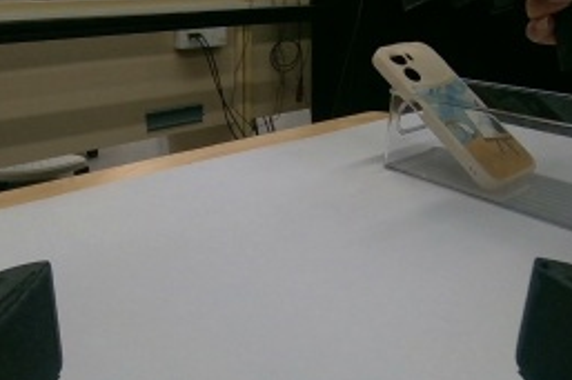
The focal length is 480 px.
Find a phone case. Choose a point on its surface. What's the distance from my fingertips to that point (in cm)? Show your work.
Where the fingertips would meet: at (278, 280), depth ~ 11.4 cm
Phone case: at (492, 156), depth ~ 40.8 cm
Forward = object depth - fingertip depth = 40.8 - 11.4 = 29.4 cm
Right of the fingertips ~ 20.7 cm
Down from the fingertips ~ -8.6 cm
Straight-line distance = sqrt(forward**2 + right**2 + down**2) = sqrt(29.4**2 + 20.7**2 + (-8.6)**2) = 37.0 cm
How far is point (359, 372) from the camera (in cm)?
22.5
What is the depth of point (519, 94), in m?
0.42
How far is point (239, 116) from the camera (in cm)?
175.7
